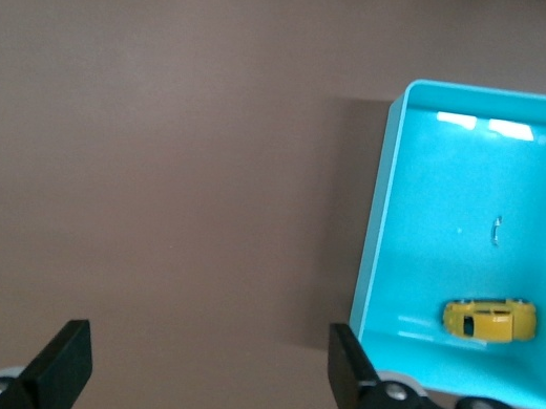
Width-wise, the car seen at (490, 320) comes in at 2 inches.
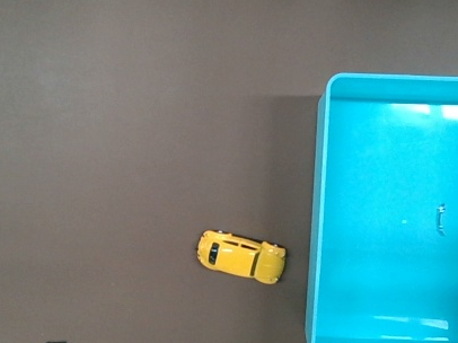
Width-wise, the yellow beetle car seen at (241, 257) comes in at 2 inches.
